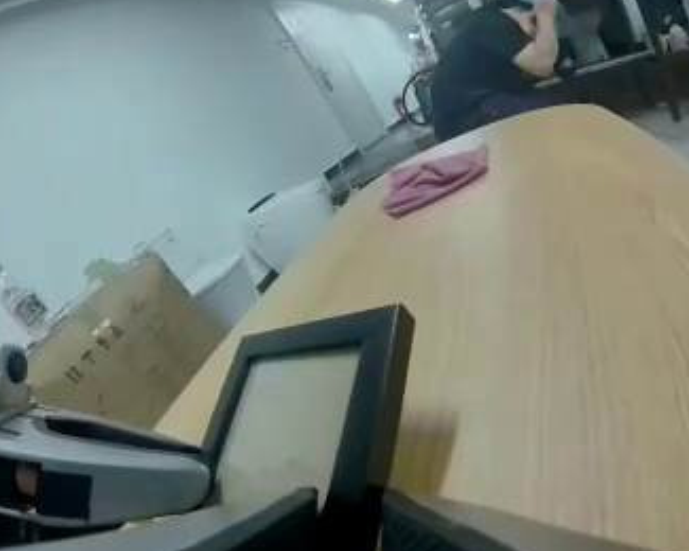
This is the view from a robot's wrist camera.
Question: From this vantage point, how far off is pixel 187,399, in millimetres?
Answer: 302mm

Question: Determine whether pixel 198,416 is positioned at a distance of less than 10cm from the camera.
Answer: Nope

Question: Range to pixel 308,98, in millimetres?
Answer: 3168mm

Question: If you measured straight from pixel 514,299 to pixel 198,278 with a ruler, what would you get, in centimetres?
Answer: 145cm

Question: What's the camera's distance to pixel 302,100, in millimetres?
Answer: 3079mm

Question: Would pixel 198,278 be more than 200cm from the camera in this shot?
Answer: Nope

